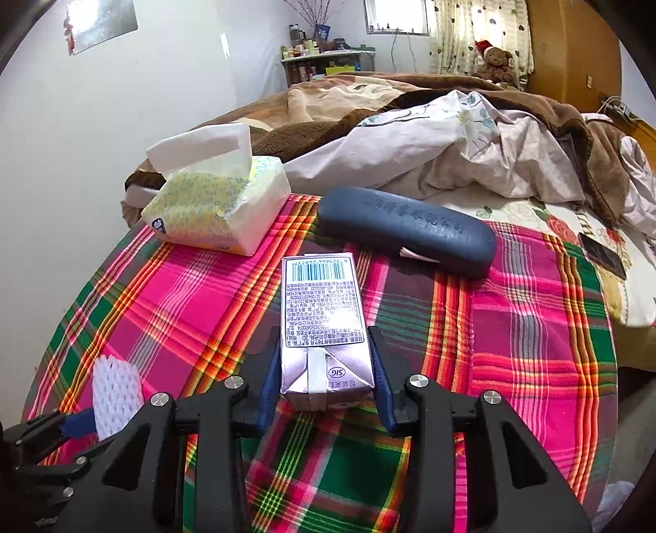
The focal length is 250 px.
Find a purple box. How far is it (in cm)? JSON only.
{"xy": [324, 343], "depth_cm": 9.5}
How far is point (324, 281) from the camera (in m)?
0.114
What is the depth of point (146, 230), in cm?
27.5
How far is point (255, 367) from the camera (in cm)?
8.4
